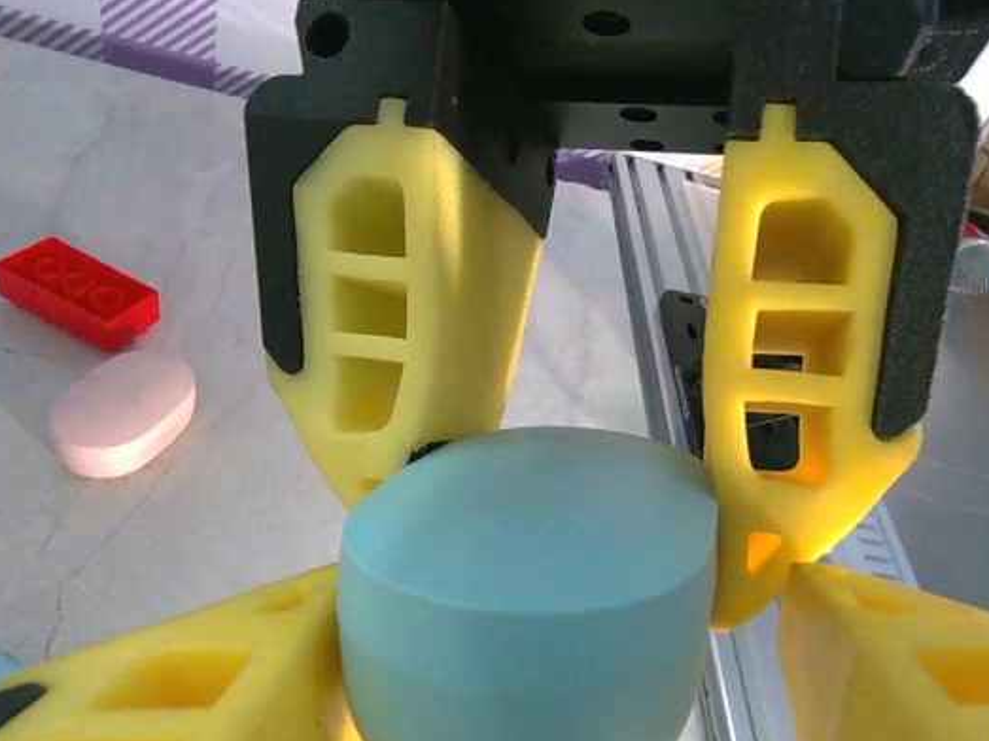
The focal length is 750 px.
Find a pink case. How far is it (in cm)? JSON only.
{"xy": [121, 413], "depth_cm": 30.2}
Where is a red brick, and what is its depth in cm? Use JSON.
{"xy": [74, 290], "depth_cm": 34.5}
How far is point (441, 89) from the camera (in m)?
0.089
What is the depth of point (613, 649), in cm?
6.7
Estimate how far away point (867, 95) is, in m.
0.077
